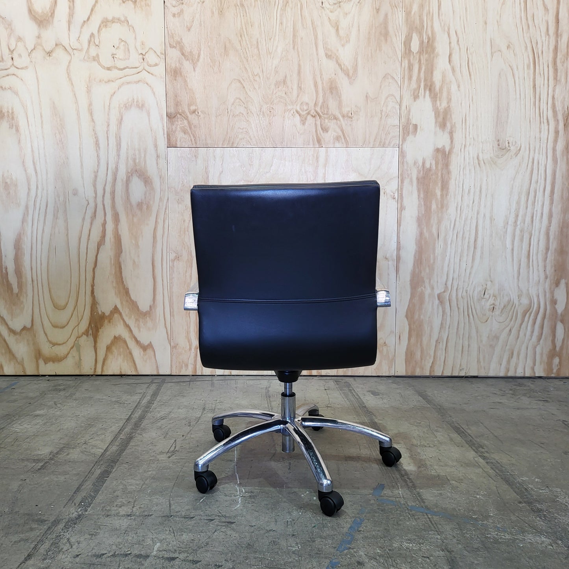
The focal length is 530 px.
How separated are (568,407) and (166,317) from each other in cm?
201

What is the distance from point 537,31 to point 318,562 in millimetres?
2629

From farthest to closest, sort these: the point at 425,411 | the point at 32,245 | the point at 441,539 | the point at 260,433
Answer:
1. the point at 32,245
2. the point at 425,411
3. the point at 260,433
4. the point at 441,539

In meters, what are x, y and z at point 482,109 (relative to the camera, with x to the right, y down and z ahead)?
(1.00, -0.89, 2.69)

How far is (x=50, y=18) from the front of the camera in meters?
2.65

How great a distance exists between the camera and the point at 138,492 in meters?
1.65

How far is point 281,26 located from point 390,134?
76cm

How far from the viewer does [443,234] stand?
277 centimetres

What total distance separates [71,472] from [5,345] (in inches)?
53.3

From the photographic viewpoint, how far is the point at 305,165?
2.73 meters

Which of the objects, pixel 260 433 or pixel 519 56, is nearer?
pixel 260 433

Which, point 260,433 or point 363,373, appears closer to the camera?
point 260,433

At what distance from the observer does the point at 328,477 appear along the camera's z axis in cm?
151

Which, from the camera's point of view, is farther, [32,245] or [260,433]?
[32,245]

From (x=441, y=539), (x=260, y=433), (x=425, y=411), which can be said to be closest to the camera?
(x=441, y=539)

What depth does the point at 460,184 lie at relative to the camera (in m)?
2.74

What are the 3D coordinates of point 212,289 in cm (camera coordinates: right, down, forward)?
(-21, 1, 152)

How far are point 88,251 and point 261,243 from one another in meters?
1.65

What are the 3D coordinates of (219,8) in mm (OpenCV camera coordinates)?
(-322, -1368, 2635)

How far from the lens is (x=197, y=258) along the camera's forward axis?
1500 millimetres

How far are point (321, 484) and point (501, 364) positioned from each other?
1705mm

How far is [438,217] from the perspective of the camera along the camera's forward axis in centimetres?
276

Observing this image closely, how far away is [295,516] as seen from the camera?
1.51 meters
